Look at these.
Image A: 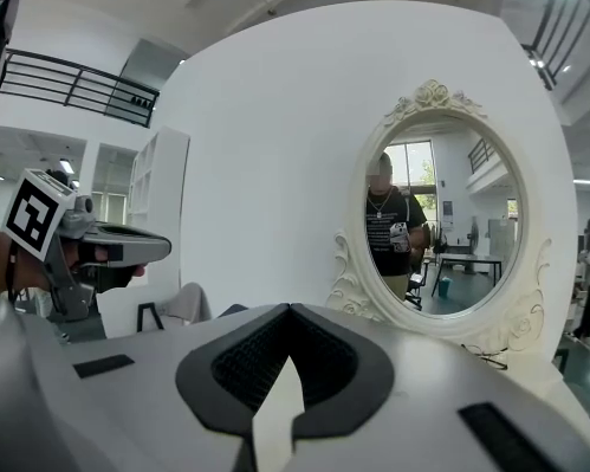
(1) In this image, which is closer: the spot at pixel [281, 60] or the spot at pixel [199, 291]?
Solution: spot at pixel [281, 60]
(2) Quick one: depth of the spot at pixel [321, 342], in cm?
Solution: 8.4
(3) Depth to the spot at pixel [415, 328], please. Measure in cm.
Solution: 40.2
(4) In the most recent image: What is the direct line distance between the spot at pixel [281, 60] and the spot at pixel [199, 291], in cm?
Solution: 138.9
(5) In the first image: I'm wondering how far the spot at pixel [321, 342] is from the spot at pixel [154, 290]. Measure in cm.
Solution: 143.8
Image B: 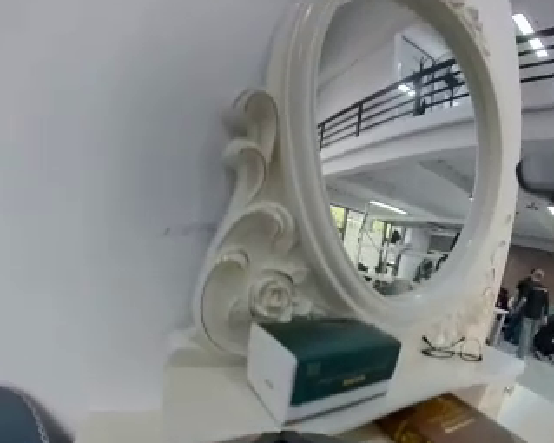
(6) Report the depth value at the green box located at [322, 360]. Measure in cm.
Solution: 20.5
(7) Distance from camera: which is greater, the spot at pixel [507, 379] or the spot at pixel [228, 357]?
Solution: spot at pixel [507, 379]
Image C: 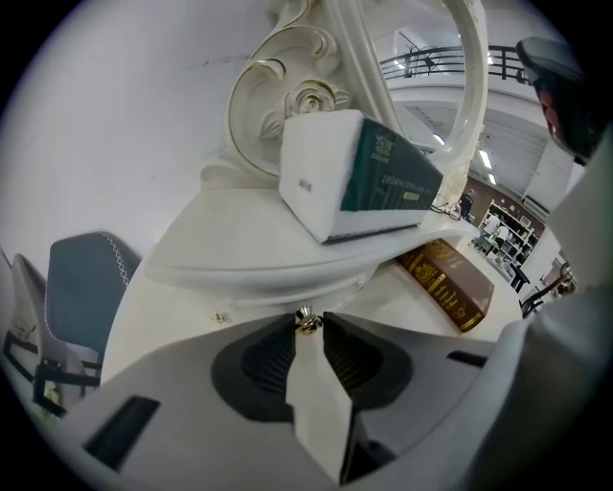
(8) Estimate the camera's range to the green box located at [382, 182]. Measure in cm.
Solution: 7.6
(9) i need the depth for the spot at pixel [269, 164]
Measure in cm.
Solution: 15.5
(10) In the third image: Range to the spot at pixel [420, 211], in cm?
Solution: 13.1
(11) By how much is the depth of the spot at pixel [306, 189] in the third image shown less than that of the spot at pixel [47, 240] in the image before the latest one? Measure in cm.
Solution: 16.3
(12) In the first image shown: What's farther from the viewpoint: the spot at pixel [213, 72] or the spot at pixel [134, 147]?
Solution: spot at pixel [134, 147]
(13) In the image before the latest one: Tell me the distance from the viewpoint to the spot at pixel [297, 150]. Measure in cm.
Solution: 31.6
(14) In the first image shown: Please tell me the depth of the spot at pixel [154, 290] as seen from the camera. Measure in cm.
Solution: 105.9
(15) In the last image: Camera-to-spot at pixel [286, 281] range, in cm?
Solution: 7.2
